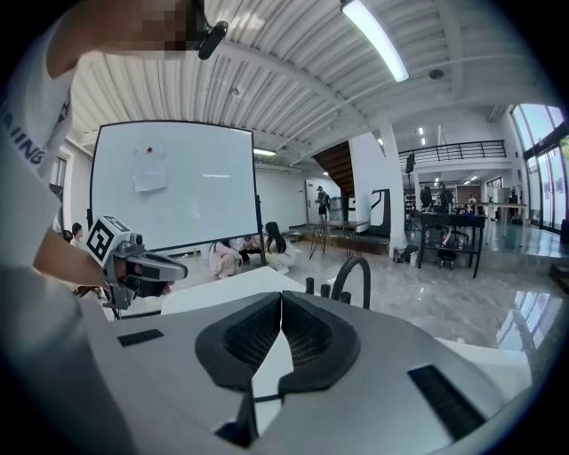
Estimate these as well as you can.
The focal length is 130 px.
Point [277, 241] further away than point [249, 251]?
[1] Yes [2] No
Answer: 2
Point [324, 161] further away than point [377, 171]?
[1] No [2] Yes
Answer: 2
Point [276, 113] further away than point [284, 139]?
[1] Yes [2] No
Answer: 2
